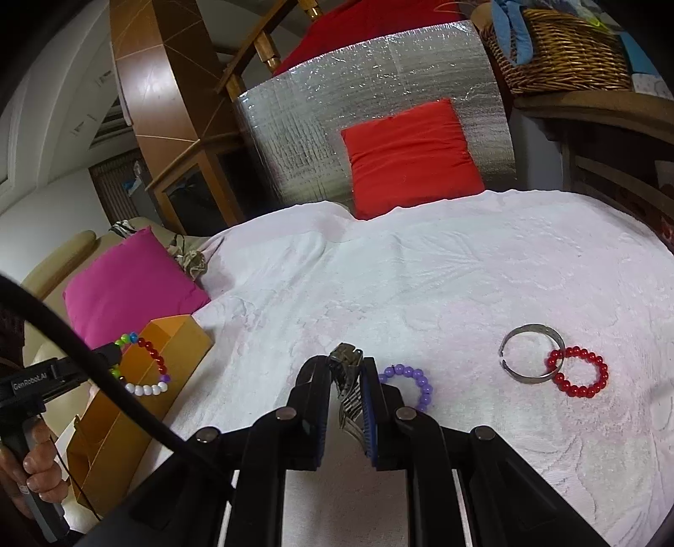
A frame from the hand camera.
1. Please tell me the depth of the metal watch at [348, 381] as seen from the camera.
Approx. 117 mm
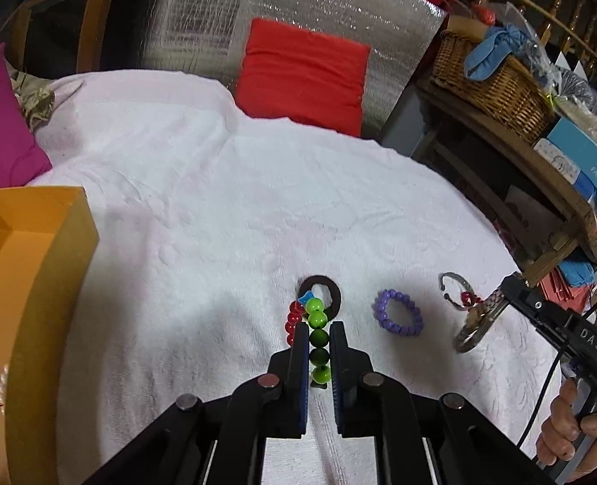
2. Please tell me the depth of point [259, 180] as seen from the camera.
Approx. 356 mm
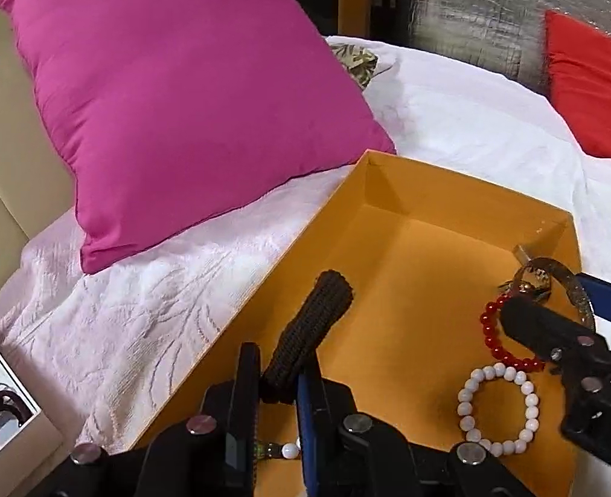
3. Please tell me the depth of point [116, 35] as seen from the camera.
Approx. 262 mm
